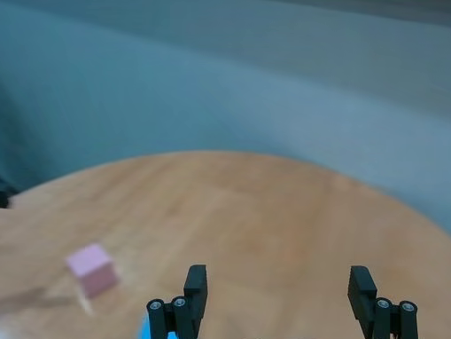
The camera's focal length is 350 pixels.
Q: So how long's the pink cube? Report lengths in inches. Just the number.
A: 1.7
